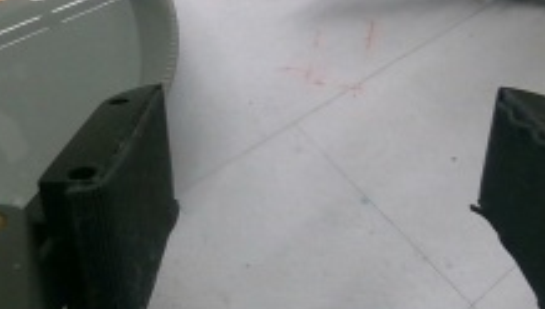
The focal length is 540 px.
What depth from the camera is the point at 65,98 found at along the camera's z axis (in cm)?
21.6

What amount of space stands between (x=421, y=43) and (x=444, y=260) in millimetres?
102

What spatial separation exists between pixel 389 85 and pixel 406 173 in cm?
4.2

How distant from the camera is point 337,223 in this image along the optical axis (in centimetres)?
18.5

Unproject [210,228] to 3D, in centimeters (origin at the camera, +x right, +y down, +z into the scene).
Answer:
(-2.1, 2.5, 18.4)

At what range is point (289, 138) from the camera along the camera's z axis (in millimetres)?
205

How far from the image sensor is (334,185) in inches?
7.60

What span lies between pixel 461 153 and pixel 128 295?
0.151 metres

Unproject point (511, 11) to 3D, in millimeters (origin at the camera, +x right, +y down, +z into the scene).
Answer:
(110, -66, 245)

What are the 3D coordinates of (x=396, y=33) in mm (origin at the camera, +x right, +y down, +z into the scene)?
(55, -53, 237)

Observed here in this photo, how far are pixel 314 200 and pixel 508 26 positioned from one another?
128mm

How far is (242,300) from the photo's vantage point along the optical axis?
0.169 metres

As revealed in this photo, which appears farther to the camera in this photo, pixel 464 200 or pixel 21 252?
pixel 464 200

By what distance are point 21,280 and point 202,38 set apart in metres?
0.182

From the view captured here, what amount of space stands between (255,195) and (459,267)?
0.073 meters

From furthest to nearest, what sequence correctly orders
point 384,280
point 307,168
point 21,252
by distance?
point 307,168
point 384,280
point 21,252

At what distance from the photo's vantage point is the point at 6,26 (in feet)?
0.774

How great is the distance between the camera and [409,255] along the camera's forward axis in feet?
0.582

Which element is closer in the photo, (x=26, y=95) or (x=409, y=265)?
(x=409, y=265)

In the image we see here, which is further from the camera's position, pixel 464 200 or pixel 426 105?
pixel 426 105

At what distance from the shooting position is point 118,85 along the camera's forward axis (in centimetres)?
21.9

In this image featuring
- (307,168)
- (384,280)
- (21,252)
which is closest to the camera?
(21,252)

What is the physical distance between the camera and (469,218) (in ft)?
0.607
